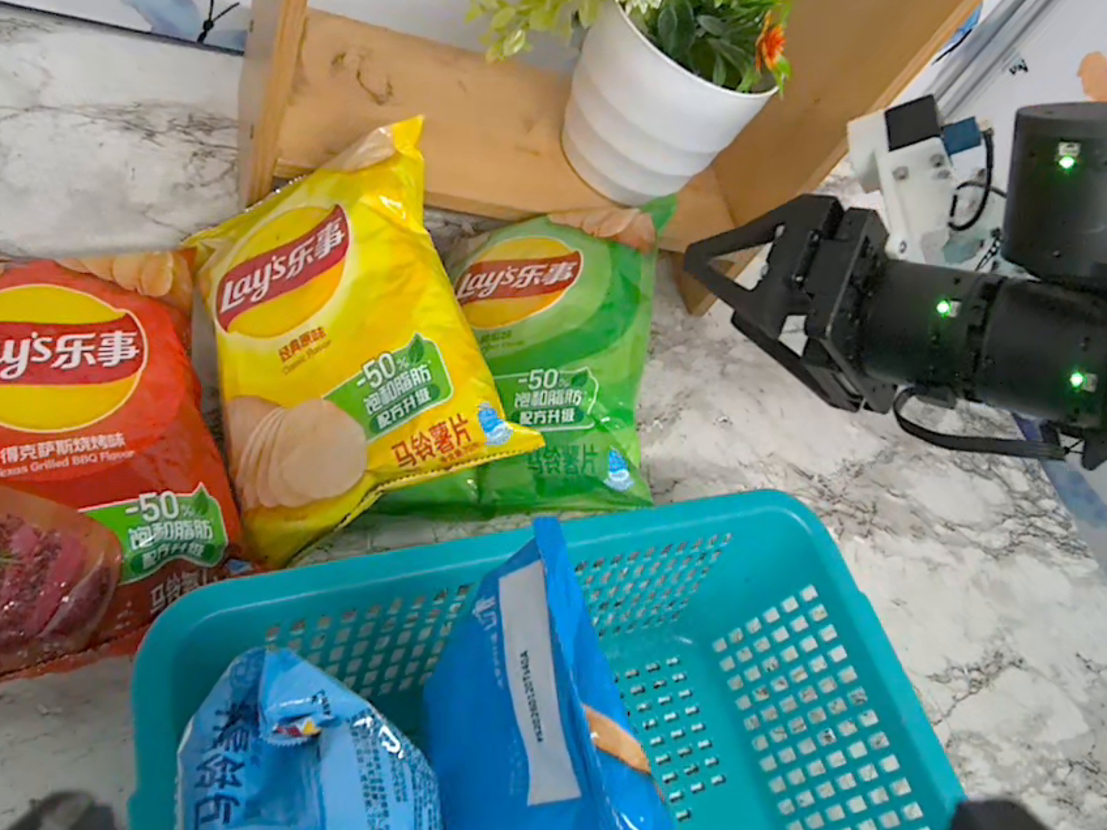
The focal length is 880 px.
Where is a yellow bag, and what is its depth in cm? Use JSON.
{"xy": [363, 409], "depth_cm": 41.3}
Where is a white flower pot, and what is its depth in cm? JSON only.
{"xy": [650, 120], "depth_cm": 54.5}
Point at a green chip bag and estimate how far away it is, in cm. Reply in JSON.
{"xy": [555, 283], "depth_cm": 49.5}
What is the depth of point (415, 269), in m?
0.437
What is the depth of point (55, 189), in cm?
52.6
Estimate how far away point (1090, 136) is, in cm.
30.9
